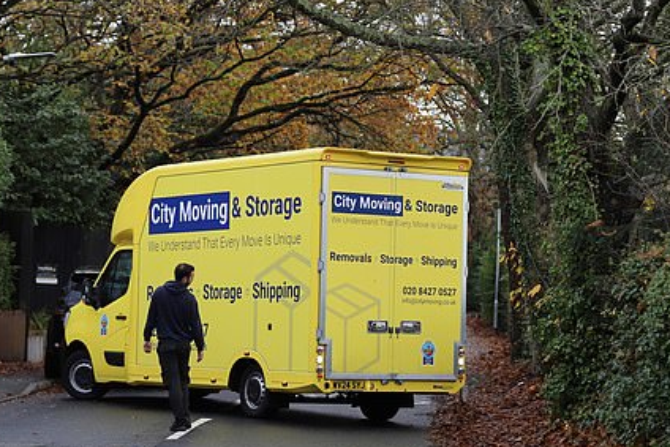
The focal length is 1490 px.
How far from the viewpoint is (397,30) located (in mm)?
21942

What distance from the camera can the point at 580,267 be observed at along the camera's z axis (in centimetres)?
1696

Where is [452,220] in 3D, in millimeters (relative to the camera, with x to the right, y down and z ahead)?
(1506, -40, 19153)

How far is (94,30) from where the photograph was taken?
1295 inches

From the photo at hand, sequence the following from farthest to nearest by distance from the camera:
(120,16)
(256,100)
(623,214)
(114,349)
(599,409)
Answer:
1. (256,100)
2. (120,16)
3. (114,349)
4. (623,214)
5. (599,409)

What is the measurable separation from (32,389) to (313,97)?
15.1 metres

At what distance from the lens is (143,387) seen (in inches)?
863

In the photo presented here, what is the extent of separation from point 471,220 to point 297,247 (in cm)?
4551

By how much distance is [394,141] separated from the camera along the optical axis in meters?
37.5

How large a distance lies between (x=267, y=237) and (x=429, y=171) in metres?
2.21

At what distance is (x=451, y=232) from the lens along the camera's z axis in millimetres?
19181

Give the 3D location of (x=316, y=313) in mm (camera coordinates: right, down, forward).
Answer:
(-222, 1100, 18177)

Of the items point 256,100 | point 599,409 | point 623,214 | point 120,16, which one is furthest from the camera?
point 256,100

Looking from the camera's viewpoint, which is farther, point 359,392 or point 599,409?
point 359,392

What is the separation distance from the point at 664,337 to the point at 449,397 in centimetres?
1296

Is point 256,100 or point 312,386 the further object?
point 256,100

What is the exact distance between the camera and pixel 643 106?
20153 mm

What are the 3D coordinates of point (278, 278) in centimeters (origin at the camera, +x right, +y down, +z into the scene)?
(-70, 69, 1868)

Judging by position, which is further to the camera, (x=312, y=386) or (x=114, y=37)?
(x=114, y=37)

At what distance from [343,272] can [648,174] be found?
166 inches

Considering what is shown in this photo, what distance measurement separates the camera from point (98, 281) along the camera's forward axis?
22276 mm

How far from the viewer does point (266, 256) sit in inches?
745

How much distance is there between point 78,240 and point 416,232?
18.4 metres
